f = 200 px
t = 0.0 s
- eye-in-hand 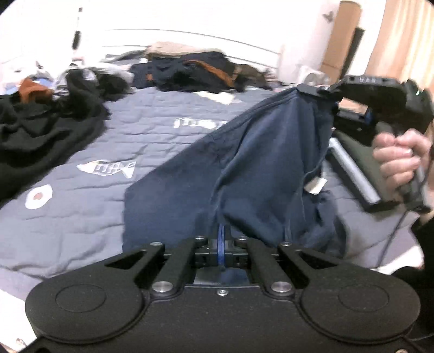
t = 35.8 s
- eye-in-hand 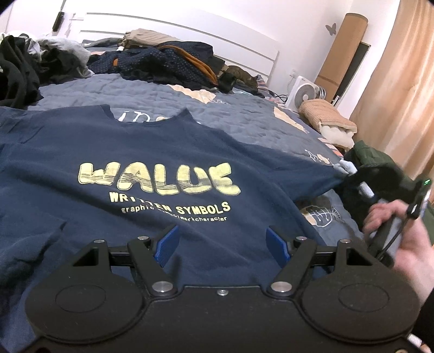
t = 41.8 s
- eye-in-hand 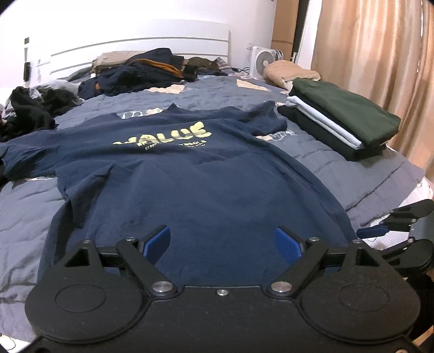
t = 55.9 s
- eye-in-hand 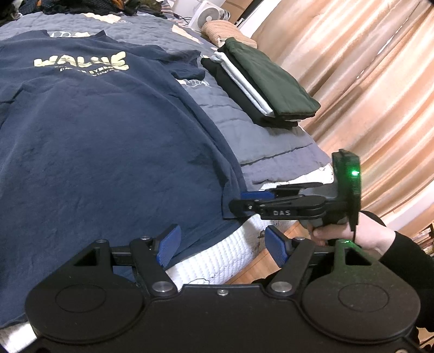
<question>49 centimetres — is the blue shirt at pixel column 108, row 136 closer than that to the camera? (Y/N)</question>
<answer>Y</answer>
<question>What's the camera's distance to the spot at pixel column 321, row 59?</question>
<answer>119.6 centimetres or so.</answer>
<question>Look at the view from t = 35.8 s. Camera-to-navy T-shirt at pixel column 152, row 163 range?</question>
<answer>It's roughly 29.3 centimetres from the lens.</answer>
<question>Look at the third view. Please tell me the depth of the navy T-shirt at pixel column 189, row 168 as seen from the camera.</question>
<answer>The navy T-shirt at pixel column 189, row 168 sits about 34.1 centimetres away.</answer>
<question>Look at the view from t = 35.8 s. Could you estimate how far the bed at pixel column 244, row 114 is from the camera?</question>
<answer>About 71.8 centimetres.</answer>
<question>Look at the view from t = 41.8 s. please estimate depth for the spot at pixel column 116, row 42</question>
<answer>About 128.0 centimetres from the camera.</answer>
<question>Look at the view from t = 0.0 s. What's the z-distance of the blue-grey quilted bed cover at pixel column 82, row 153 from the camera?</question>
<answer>Maybe 40.2 centimetres.</answer>
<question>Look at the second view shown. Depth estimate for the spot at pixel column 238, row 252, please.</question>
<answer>Approximately 21.8 centimetres.</answer>
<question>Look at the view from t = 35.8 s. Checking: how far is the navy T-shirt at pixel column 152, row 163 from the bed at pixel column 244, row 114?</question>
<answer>That's roughly 51.1 centimetres.</answer>
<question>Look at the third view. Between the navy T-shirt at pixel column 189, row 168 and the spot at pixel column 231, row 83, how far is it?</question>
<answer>Best guess: 101.2 centimetres.</answer>
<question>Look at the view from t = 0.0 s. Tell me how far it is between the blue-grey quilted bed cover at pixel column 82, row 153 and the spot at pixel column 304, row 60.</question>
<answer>Straight line: 228.6 centimetres.</answer>
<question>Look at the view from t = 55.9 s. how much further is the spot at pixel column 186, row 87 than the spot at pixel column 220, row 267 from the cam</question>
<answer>by 20.2 centimetres</answer>
